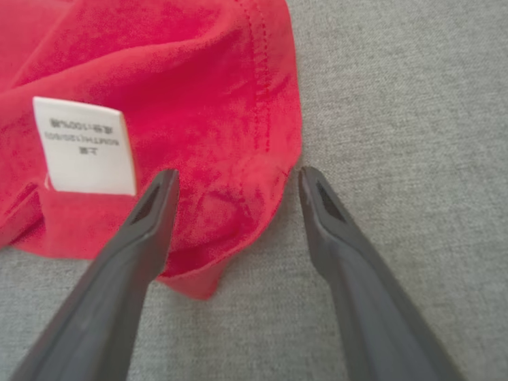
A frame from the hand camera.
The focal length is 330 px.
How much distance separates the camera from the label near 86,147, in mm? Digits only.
101
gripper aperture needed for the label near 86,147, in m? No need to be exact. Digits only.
0.03
